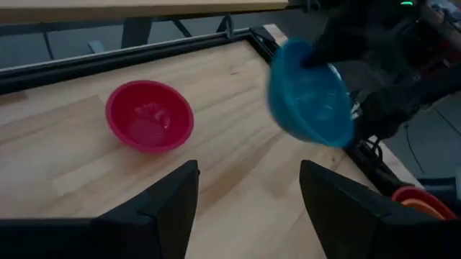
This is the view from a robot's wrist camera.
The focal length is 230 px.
**Along the gripper's axis, how far is the blue bowl seen at x=307, y=94 ahead of the jaws?**
Roughly 25.7 cm

**L/R offset to the blue bowl seen at x=307, y=94 from the tips?**
Right 10.4 cm

